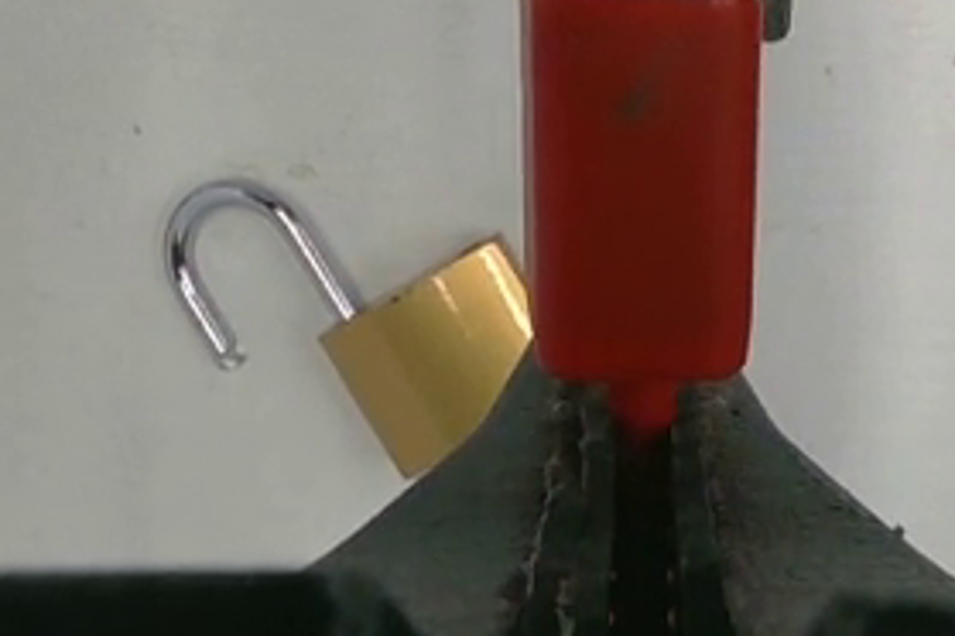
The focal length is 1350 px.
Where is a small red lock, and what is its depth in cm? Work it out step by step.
Pixel: (638, 104)
Edges: (528, 188), (754, 188)
Apparent size = 754 - 528 = 226 px
Actual size ≈ 1.7 cm
Distance from the camera = focal length * actual size / apparent size = 1350 * 1.7 / 226 = 10.2 cm
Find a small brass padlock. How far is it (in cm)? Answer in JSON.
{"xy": [426, 360], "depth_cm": 30.4}
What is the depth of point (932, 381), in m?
0.32
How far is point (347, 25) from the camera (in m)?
0.31
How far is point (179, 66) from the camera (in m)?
0.31
